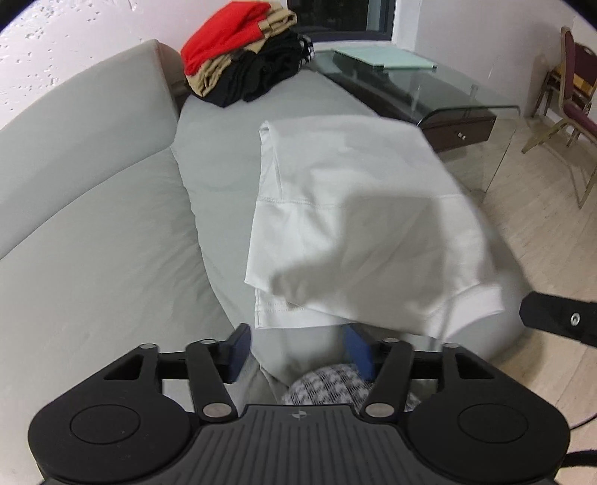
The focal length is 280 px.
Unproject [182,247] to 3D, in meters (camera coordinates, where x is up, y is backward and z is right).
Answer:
(0.024, -0.315, -0.150)

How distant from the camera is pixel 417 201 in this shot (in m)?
0.245

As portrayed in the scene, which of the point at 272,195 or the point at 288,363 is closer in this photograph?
the point at 288,363

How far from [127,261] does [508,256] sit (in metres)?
0.451

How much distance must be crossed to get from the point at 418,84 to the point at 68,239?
777mm

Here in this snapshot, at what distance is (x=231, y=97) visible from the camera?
0.396 m

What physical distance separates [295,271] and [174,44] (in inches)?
24.64

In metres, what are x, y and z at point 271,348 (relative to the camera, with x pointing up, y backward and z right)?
(-0.070, -0.234, -0.030)

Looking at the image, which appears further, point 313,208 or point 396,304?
point 313,208

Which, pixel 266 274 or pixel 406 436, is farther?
pixel 266 274

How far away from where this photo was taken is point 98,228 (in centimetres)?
34.9

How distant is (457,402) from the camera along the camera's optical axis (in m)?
0.060

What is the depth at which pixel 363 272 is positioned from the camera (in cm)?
23.3

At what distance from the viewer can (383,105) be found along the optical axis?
50.1 cm

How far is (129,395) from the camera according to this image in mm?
59

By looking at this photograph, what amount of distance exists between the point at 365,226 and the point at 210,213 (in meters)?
0.190

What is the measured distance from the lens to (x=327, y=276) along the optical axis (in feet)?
0.794

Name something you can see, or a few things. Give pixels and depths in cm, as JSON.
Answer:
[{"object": "grey sofa", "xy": [93, 209], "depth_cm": 37.7}]
